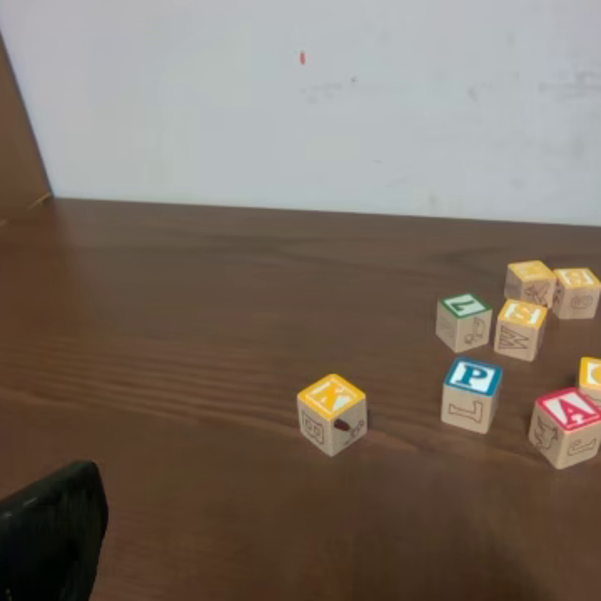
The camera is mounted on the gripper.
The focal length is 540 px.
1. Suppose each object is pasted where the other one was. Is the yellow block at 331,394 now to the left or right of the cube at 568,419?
right
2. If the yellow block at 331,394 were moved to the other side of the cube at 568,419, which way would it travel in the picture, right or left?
right
